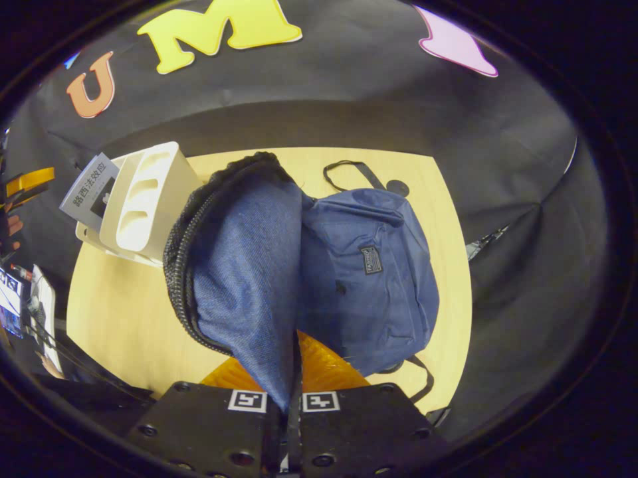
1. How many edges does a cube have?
12 edges
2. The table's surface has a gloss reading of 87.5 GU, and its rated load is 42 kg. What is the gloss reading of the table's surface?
87.5 GU
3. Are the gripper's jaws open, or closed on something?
Closed on blue fabric
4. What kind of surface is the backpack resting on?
A light wood-grain tabletop
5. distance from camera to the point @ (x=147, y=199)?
32.5 cm
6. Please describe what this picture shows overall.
A wide-angle view looks over a pale wooden table holding a blue backpack and a cream-coloured organiser with a book in it. Robot gripper jaws at the bottom are holding part of some blue fabric with a black zip. Dark cloth hangs behind the table, with large colourful letters on it.
